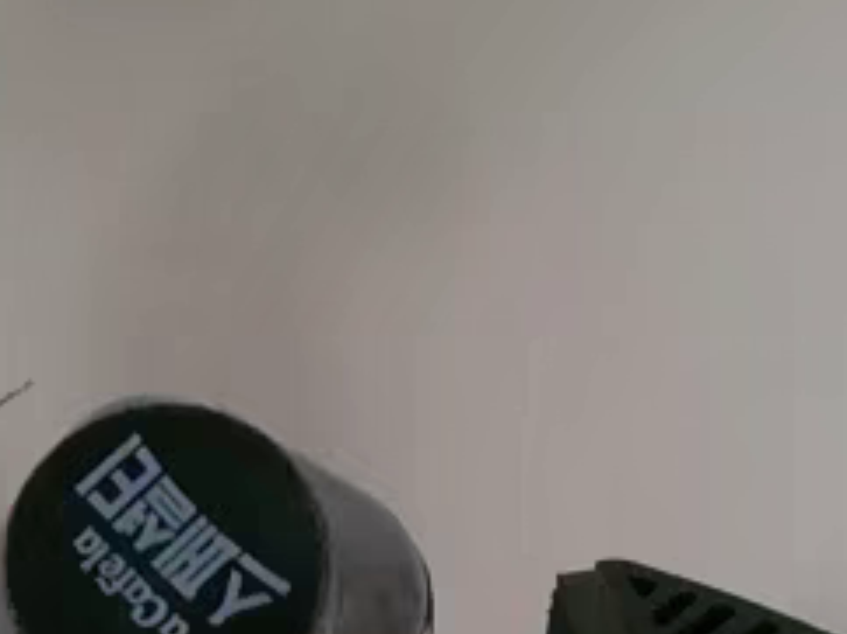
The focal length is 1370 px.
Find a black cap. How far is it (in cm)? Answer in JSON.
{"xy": [166, 537], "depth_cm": 15.2}
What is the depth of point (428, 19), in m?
0.365
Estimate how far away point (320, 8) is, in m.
0.366
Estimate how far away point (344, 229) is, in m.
0.349
